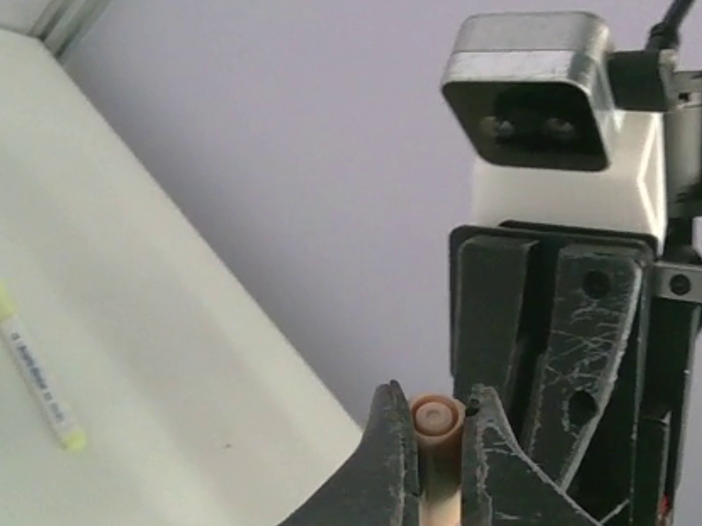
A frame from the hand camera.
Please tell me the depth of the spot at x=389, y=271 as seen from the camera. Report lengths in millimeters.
716 millimeters.

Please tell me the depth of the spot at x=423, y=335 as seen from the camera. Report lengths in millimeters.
705 millimeters.

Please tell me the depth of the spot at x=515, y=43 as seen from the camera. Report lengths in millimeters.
187 millimeters.

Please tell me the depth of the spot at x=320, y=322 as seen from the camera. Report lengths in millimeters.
747 millimeters.

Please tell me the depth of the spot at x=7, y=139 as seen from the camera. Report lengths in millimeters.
581 millimeters.

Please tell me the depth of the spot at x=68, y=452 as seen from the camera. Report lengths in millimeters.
412 millimeters.

